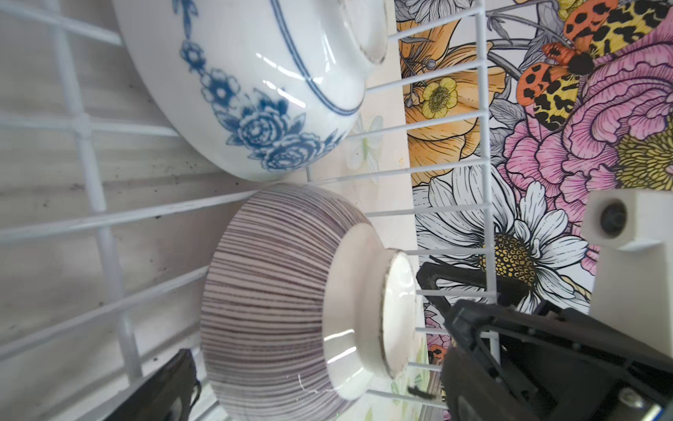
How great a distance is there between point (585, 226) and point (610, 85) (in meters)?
0.324

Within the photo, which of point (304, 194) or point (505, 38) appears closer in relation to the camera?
point (304, 194)

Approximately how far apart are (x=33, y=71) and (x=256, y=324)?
0.105m

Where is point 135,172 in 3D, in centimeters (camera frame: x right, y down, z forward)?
(-8.2, -1.4, 10.4)

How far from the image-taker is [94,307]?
0.300 ft

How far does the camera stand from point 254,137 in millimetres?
93

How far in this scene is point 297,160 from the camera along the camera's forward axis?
0.112 meters

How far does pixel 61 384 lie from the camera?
8.3cm

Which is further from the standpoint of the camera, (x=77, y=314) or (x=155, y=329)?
(x=155, y=329)

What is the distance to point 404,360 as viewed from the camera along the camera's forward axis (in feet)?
0.364

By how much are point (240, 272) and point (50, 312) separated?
0.200ft

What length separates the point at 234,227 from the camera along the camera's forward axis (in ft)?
0.338

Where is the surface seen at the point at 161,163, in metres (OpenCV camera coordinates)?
(-0.077, -0.019, 0.113)

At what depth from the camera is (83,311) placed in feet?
0.291

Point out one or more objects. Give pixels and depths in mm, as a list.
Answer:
- blue-flowered bowl [262, 73]: 81 mm
- grey-striped bowl [278, 310]: 92 mm

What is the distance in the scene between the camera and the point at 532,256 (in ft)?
1.518

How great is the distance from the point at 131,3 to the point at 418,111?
483 mm

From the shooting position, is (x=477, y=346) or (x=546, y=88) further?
(x=546, y=88)
